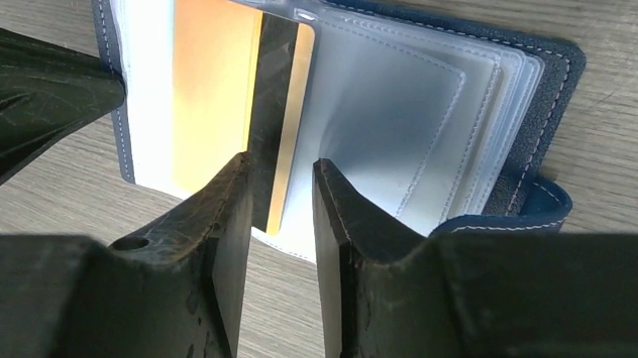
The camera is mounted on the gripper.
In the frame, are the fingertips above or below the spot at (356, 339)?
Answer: above
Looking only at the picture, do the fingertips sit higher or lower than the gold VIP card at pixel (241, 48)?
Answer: lower
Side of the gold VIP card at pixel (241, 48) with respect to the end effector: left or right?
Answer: left
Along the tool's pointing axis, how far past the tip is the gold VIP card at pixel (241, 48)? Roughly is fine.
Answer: 3 cm
